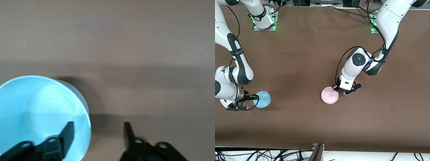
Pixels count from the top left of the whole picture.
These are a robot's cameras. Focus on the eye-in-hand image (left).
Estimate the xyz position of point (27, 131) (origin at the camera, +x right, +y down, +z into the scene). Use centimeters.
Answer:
(-11.2, 6.9, 17.7)

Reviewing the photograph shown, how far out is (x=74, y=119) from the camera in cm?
17.8

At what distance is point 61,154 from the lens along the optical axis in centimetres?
9.1

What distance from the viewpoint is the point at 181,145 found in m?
0.183

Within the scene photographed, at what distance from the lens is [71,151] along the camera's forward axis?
166 mm

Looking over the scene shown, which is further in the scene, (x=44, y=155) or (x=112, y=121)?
(x=112, y=121)

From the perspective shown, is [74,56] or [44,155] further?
[74,56]

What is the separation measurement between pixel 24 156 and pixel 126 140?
0.295 ft

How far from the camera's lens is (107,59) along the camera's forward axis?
0.552 feet

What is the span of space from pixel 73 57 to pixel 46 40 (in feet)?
0.136

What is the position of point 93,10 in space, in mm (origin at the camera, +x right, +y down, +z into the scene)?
(-18, -88, 160)

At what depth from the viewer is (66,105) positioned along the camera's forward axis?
0.173 metres

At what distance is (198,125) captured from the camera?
0.580 ft

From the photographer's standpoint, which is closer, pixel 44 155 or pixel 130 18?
pixel 44 155

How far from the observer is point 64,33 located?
166 mm

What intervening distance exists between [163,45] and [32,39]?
0.169 metres

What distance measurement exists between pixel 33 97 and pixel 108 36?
12.7 centimetres
